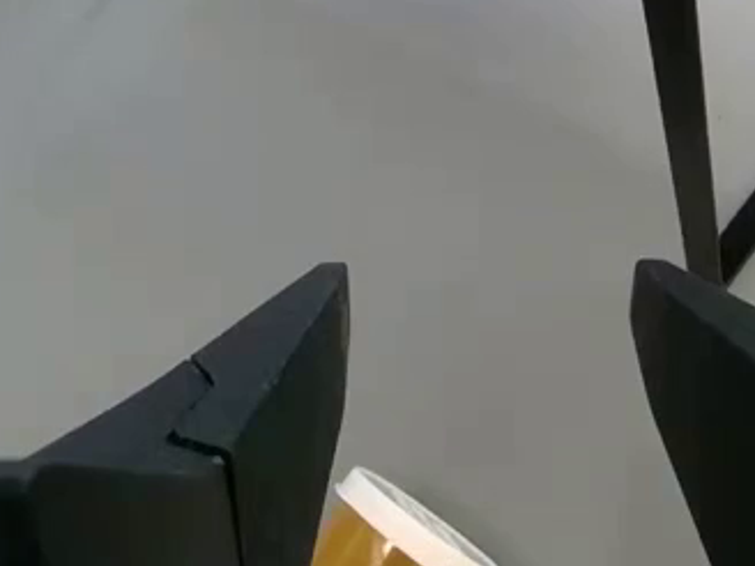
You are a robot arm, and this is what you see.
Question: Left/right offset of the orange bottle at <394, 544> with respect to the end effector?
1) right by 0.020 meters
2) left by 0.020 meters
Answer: 2

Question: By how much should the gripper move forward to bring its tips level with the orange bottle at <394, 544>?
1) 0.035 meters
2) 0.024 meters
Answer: 1

